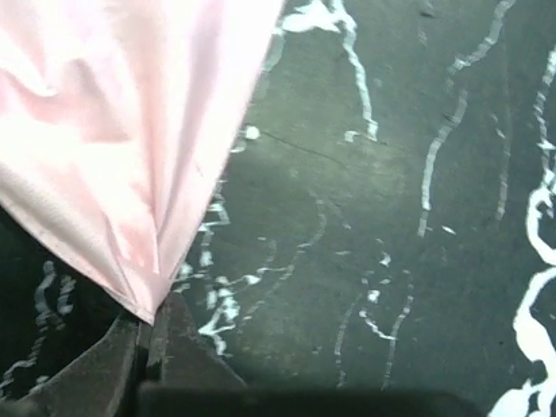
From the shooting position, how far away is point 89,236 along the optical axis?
16.4 cm

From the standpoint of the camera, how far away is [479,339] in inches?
8.94

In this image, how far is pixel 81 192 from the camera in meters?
0.169

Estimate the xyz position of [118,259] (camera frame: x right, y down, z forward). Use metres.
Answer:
(-0.045, 0.014, 0.161)

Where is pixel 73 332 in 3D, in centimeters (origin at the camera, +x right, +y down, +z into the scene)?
(-7.2, 4.4, 19.6)

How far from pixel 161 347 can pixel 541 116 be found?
183mm

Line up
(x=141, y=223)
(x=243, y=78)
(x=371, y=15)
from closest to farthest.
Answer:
1. (x=141, y=223)
2. (x=243, y=78)
3. (x=371, y=15)

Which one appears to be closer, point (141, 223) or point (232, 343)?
point (141, 223)

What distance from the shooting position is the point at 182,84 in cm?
18.2

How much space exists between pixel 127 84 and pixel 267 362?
0.355ft

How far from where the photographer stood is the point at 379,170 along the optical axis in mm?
218

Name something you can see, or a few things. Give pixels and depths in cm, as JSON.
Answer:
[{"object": "canopy", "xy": [58, 82], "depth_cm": 17.8}]

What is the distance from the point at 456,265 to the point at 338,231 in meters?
0.046

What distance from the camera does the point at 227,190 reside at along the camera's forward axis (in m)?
0.207

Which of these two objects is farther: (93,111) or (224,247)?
(224,247)

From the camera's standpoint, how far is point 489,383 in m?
0.228

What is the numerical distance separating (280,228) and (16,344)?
102mm

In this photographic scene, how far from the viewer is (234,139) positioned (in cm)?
20.6
